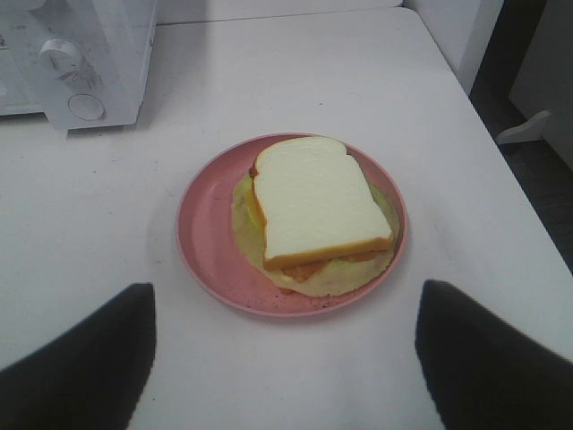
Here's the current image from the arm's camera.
Question: Does the sandwich seen at (313,202) appear on the left or right relative to the tool tip? Answer in a sentence.
Answer: From the hand's current position, the sandwich seen at (313,202) is to the right.

Question: The round pink plate seen at (208,235) - right of the hand or not?
Answer: no

Question: Would the gripper still be short of the round pink plate seen at (208,235) after advancing 520 mm in the direction it points?
Answer: no

Question: The sandwich seen at (313,202): how far in front of the fingers, along the direction the hand points? Roughly is fine. Answer in a sentence.
Answer: Projected onto the approach axis, the distance from the fingertips to the sandwich seen at (313,202) comes to 260 mm.

